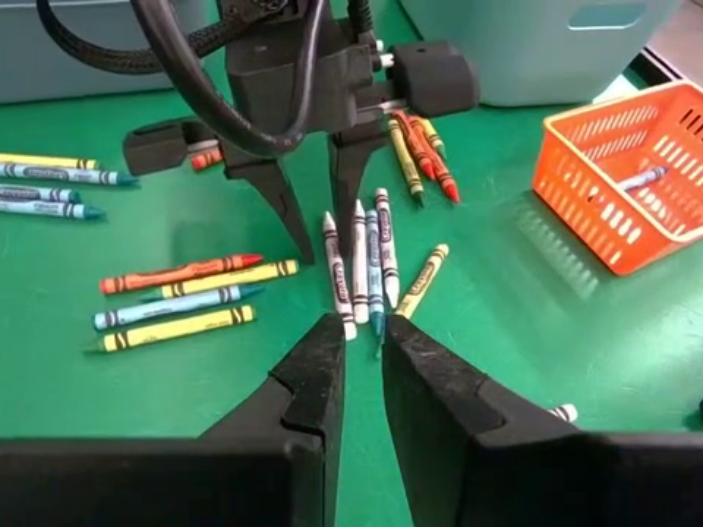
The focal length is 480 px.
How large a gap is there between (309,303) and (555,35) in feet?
0.89

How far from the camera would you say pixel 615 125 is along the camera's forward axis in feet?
1.19

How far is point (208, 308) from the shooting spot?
0.27 metres

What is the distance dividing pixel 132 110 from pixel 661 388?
402 mm

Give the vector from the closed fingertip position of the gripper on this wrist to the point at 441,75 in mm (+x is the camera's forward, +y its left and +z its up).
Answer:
(127, -40, 111)

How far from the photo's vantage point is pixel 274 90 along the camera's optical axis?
188mm

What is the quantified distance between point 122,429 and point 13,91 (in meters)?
0.27

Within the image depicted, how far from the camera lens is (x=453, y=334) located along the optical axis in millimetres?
280

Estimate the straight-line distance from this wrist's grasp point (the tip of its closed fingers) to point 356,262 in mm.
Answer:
182

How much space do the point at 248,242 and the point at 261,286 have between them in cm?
3.6

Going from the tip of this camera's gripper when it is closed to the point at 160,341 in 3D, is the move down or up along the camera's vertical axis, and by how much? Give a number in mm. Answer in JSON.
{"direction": "down", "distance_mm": 25}

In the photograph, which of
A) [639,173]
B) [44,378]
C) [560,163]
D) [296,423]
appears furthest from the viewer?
[639,173]

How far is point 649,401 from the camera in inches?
10.73

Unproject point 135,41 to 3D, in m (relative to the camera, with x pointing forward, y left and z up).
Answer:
(0.319, 0.149, 0.154)

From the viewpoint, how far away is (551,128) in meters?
0.32

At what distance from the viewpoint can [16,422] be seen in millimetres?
218

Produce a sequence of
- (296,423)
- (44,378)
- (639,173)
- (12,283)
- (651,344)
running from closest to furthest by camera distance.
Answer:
(296,423)
(44,378)
(12,283)
(651,344)
(639,173)

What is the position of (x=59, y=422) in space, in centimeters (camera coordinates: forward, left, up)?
(22.1, 14.0, -7.6)

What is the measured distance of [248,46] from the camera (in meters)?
0.20

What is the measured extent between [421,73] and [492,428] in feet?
0.68

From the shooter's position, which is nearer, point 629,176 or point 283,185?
point 283,185

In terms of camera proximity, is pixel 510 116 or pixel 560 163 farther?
pixel 510 116

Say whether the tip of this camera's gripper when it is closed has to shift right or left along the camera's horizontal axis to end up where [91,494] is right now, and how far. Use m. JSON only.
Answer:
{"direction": "left", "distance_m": 0.023}

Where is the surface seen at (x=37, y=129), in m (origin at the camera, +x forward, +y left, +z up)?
(0.332, 0.229, 0.098)

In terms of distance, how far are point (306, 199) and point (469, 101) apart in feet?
0.42

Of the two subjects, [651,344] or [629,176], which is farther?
[629,176]

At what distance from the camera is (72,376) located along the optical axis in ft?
0.77
